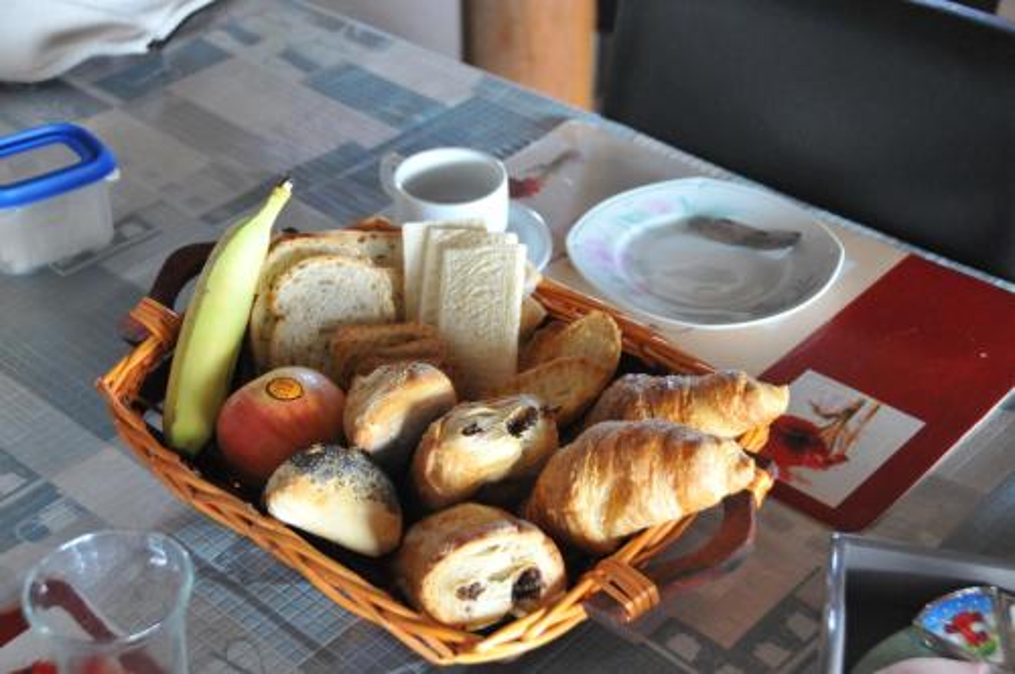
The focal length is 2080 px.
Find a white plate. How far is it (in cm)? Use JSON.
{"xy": [699, 264], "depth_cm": 154.3}
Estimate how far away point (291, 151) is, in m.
1.72
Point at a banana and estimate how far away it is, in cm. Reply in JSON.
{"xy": [216, 327], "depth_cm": 128.1}
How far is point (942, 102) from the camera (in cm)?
163.1
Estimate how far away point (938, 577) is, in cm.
114.5
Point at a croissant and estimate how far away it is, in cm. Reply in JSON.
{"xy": [636, 482], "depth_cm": 113.7}
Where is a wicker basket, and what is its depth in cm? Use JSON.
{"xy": [384, 610], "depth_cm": 111.9}
